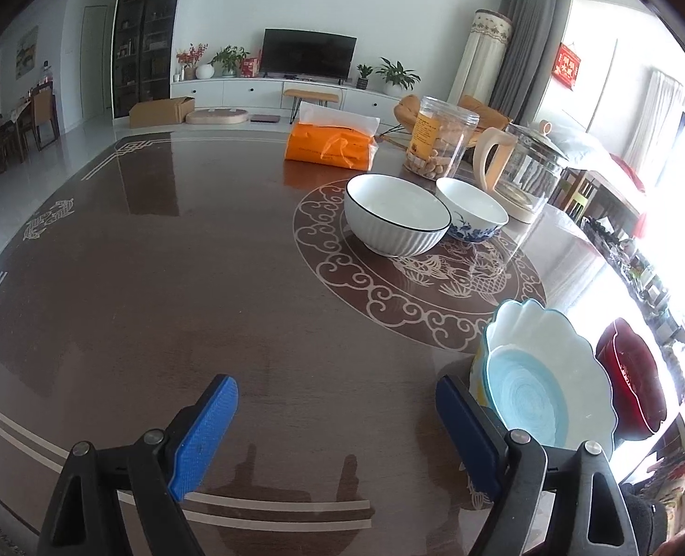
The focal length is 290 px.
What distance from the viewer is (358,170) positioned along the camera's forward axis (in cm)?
46.7

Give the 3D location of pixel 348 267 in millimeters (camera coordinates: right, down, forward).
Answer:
(6, -11, 283)

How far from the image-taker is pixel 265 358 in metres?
0.195

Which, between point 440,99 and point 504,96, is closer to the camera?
point 504,96

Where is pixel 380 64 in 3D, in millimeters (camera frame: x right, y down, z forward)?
(378, -2097, 2204)

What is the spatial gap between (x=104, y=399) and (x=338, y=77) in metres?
2.977

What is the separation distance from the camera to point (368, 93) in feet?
7.569

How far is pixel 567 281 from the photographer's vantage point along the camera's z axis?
38.9 cm

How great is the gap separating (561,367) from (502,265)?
6.98 inches

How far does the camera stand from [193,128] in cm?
197.7

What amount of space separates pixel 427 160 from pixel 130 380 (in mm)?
540

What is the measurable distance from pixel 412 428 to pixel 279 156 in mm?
453

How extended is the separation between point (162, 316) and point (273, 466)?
14.6 centimetres

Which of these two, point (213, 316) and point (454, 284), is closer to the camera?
point (213, 316)

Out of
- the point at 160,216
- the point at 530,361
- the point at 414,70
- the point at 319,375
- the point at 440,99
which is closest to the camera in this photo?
the point at 319,375

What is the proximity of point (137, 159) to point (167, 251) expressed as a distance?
0.318 m

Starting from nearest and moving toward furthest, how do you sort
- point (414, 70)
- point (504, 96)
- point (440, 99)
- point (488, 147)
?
point (488, 147) → point (504, 96) → point (414, 70) → point (440, 99)

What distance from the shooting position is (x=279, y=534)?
11.1 cm

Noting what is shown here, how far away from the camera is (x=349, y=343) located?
0.220 metres

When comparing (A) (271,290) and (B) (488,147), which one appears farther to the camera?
(B) (488,147)

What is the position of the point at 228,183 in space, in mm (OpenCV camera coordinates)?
(-158, -134, 361)

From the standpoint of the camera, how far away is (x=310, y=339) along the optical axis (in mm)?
216

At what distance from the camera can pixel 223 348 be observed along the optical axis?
194 millimetres
